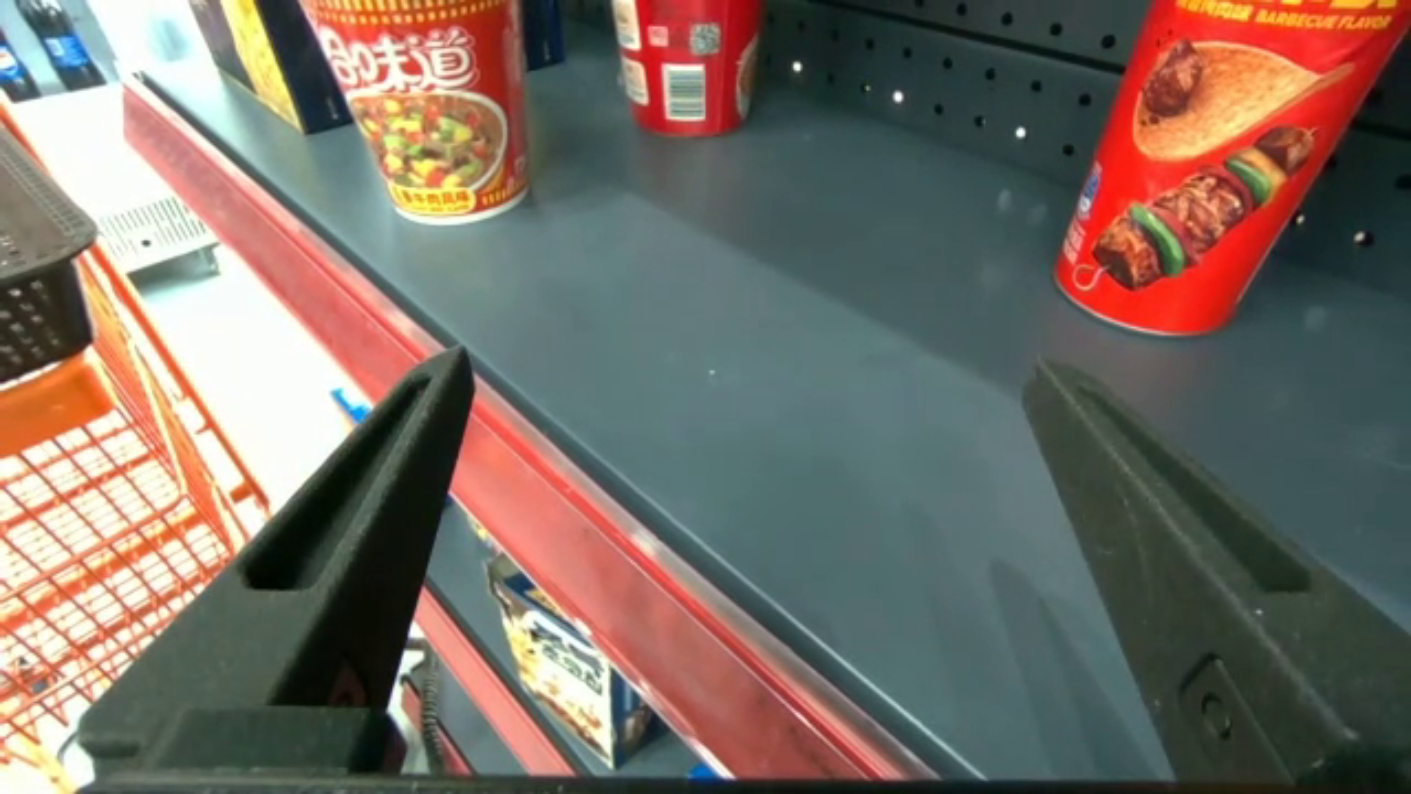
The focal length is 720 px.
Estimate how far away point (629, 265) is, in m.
0.267
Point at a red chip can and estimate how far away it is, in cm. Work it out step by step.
Position in the image: (1251, 69)
Edge pixels: (1125, 81), (1306, 190)
Span in the image = √((1306 - 1125)² + (190 - 81)²) = 211 px
Physical span ≈ 6.1 cm
Depth = focal length × physical span / span in the image = 720 × 6.1 / 211 = 20.8 cm
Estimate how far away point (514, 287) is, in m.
0.259
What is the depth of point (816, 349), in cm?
23.2
